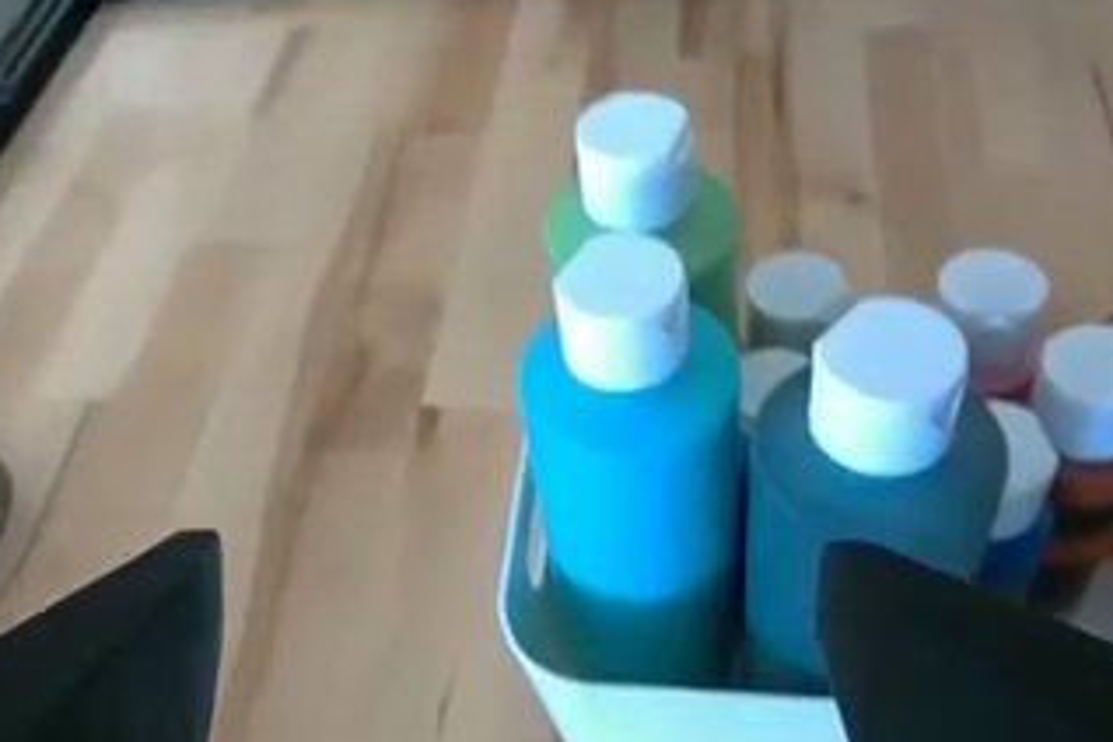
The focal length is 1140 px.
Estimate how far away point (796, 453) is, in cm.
22.7
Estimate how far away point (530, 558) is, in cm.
34.2
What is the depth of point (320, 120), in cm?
58.2
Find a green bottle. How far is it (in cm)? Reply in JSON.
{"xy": [645, 194], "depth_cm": 26.4}
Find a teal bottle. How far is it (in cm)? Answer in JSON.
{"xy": [880, 449], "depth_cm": 21.2}
